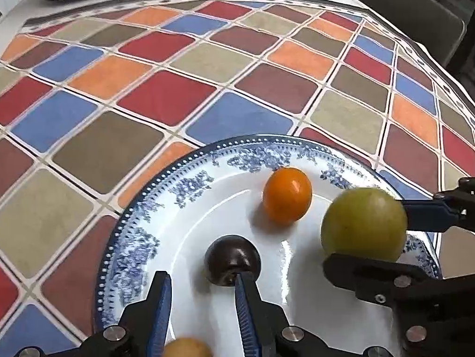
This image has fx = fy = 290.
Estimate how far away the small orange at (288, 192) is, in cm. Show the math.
Physical size ≈ 3.4 cm
Edges: (274, 221), (300, 169)
Size in the image = sqrt((300 - 274)^2 + (221 - 169)^2) = 58 px
Distance = focal length * physical size / size in the image = 290 * 3.4 / 58 = 17.0 cm
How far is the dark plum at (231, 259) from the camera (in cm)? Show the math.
Physical size ≈ 2.8 cm
Edges: (205, 267), (258, 252)
Size in the image = sqrt((258 - 205)^2 + (267 - 252)^2) = 55 px
Distance = focal length * physical size / size in the image = 290 * 2.8 / 55 = 14.8 cm
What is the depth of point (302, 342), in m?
0.071
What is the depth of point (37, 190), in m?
0.187
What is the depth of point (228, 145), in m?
0.192
